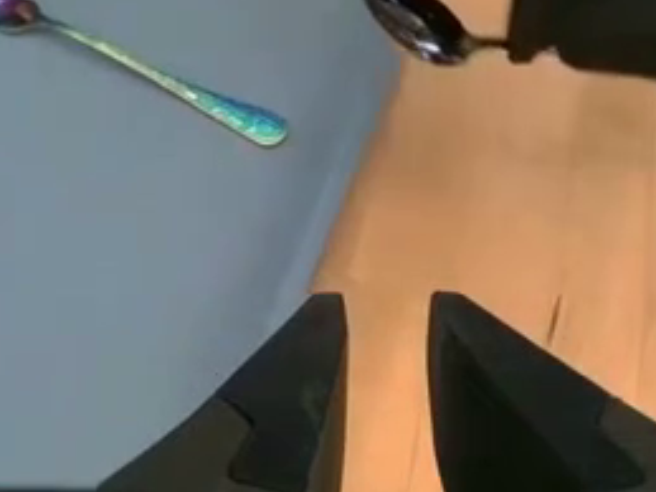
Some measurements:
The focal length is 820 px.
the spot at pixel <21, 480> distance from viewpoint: 31.6 centimeters
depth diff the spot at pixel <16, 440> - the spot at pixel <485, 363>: 23.9 centimeters
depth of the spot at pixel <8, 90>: 39.6 centimeters
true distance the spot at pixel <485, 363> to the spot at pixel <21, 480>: 27.9 centimeters
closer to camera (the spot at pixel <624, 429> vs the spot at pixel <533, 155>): The spot at pixel <624, 429>
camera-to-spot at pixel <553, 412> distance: 7.3 centimeters
